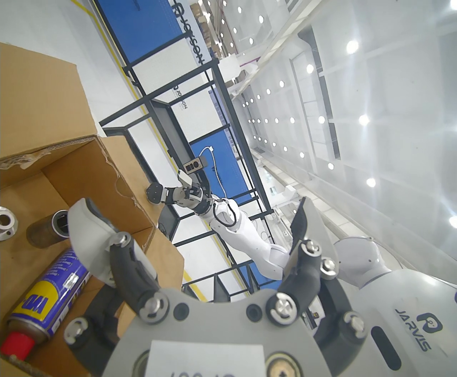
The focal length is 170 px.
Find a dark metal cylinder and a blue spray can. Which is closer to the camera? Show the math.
Dark metal cylinder: pixel (46, 228), depth ≈ 25.5 cm
Blue spray can: pixel (49, 288), depth ≈ 22.8 cm
Compare the depths: 22.8 < 25.5
Closer to the camera: blue spray can
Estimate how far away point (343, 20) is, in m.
3.08
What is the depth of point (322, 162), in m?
5.26
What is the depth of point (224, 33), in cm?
459.6
